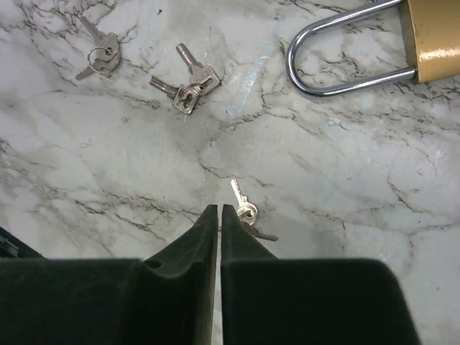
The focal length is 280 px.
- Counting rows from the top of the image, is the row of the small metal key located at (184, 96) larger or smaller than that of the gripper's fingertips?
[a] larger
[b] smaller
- [b]
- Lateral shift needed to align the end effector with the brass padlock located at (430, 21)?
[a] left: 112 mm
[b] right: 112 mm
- [b]
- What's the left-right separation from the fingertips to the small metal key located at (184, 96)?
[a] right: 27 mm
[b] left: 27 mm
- [b]
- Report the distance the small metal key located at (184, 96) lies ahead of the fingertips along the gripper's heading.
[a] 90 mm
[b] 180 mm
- [a]
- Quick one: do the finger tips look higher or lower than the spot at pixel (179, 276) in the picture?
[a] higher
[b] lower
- [a]
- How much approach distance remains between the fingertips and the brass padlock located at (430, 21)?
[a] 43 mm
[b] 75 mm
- [b]
